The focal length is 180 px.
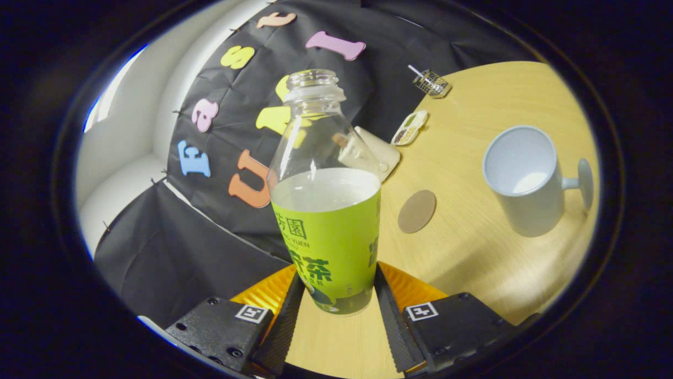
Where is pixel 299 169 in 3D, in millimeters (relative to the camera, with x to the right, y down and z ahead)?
(-17, -10, 78)

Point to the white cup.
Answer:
(524, 179)

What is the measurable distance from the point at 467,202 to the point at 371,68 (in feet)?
2.464

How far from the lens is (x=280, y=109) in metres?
0.733

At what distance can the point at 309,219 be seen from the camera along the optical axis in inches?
3.04

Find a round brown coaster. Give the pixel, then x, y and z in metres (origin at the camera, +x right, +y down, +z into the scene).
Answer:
(417, 211), at (0.164, 0.050, 0.329)

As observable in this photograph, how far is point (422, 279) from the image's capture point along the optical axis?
20.5 centimetres

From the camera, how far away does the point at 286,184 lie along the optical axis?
3.10 inches

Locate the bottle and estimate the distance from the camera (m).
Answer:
(326, 211), 0.076 m

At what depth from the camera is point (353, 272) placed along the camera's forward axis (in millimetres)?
93

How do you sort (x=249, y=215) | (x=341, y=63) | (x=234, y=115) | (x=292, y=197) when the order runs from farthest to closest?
(x=249, y=215)
(x=234, y=115)
(x=341, y=63)
(x=292, y=197)

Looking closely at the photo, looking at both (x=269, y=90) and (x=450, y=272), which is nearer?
(x=450, y=272)

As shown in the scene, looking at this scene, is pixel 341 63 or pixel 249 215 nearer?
pixel 341 63

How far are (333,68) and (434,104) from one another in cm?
47.3

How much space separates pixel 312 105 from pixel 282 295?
4.98 inches

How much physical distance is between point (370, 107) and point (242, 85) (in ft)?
2.235

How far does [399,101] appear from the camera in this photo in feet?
2.140

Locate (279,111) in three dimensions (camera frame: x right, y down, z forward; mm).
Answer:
(-273, -429, 736)

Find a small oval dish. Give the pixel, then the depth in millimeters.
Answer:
(410, 128), 561 millimeters

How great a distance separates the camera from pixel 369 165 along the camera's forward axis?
0.280 ft

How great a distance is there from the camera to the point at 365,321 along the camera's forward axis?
0.224m
